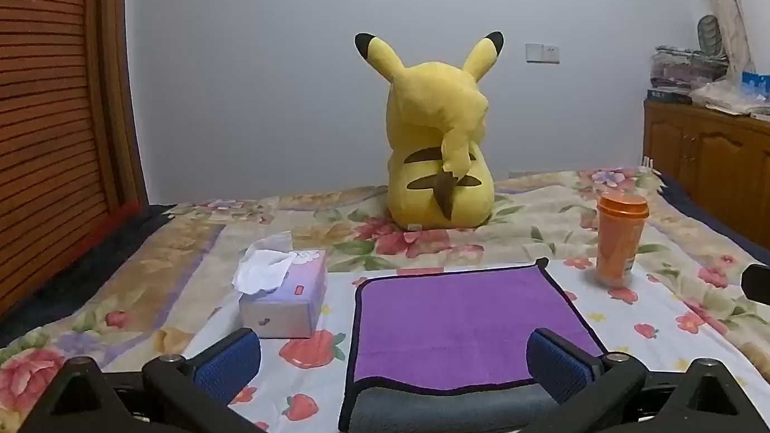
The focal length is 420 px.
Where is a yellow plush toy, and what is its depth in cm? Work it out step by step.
Location: (437, 141)
Endpoints: (428, 62), (430, 229)
Apparent size = √((430 - 428)² + (229 - 62)²) = 167 px
Actual size ≈ 35.3 cm
Distance from the camera = focal length × actual size / apparent size = 420 × 35.3 / 167 = 88.8 cm
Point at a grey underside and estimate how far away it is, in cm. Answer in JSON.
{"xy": [449, 411], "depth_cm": 34.1}
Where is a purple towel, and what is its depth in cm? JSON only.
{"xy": [462, 324], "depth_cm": 50.2}
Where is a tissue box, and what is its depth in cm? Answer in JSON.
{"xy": [284, 296], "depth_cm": 47.8}
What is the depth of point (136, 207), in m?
0.88
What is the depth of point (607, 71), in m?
1.71
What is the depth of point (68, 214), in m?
0.65
